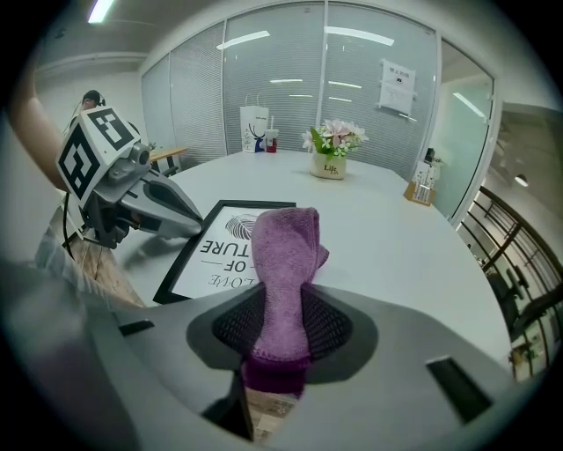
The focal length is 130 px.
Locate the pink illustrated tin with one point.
not in the image
how about the spot at pixel (x=325, y=131), is it farther than 23cm from the camera
Yes or no?
yes
Find the cloth and give the pixel.
(x=286, y=247)
